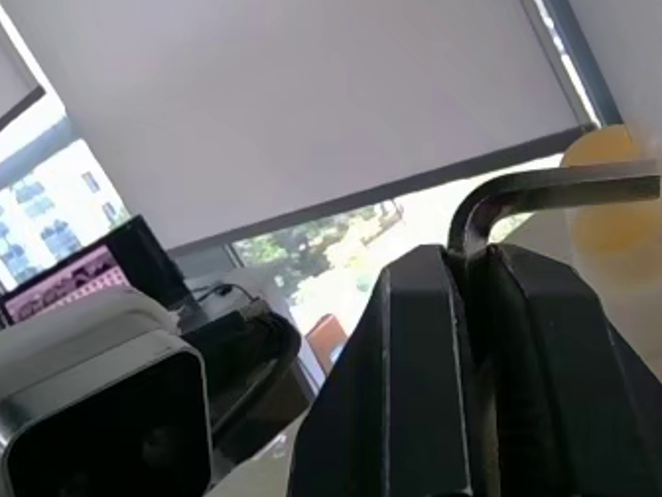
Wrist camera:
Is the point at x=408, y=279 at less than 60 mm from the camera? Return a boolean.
False
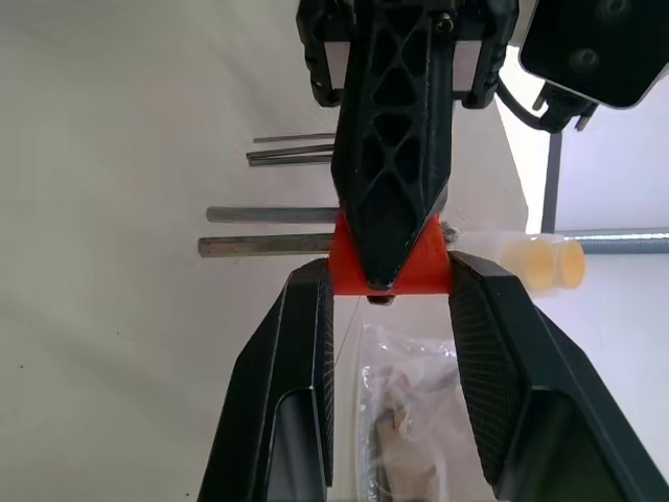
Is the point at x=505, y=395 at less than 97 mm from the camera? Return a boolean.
True
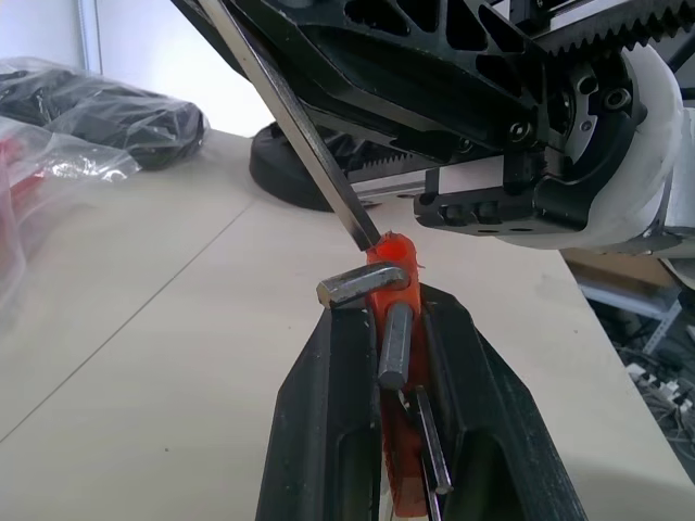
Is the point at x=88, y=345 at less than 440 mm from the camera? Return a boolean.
True
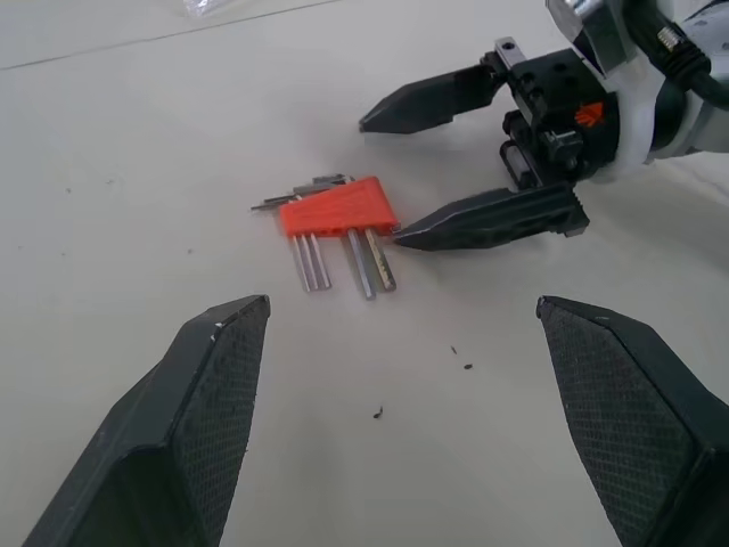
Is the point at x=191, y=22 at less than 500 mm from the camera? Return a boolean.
True
